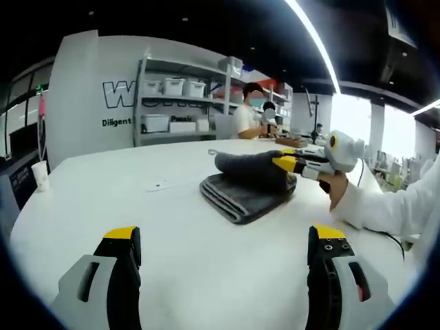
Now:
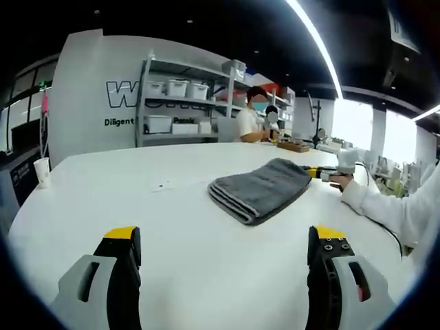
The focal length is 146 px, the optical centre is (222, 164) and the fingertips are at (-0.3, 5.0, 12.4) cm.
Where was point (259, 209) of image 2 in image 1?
[248, 208]
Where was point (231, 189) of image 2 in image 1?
[222, 187]
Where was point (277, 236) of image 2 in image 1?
[267, 236]
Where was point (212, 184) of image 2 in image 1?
[203, 182]
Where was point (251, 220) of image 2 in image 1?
[239, 219]
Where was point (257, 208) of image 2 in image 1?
[247, 207]
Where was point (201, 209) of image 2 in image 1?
[193, 208]
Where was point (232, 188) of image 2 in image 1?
[223, 186]
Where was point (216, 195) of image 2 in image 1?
[208, 194]
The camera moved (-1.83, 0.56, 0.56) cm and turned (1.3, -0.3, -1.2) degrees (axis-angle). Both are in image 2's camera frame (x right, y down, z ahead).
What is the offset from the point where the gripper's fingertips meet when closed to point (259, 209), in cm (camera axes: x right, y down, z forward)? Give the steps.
Same point in image 1: (248, 208)
Lens distortion: too large to triangulate
Depth by eye: about 25.6 cm
Right of the camera: about 6.8 cm
Down from the camera: about 8.3 cm
From the fingertips = (right, down, depth) - fingertips = (6.8, 8.3, 25.6) - (-0.3, 5.0, 12.4) = (7.1, 3.3, 13.2) cm
Between the fingers? no
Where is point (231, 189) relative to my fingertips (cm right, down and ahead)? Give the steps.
Same point in image 1: (222, 187)
Lens distortion: small
Corrected for the turn = (222, 187) rotated by (-1.3, 0.3, 1.2) degrees = (222, 190)
Disparity in x = 222 - 231 = -9 px, too small to triangulate
Depth by eye: about 32.0 cm
Right of the camera = (x - centre x) * depth / focal length = (231 - 222) * 32.0 / 146 = 2.0 cm
Down from the camera = (y - centre y) * depth / focal length = (189 - 164) * 32.0 / 146 = 5.5 cm
From the fingertips = (right, down, depth) - fingertips = (2.0, 5.5, 32.0) - (-0.3, 5.0, 12.4) = (2.3, 0.5, 19.6) cm
Between the fingers? no
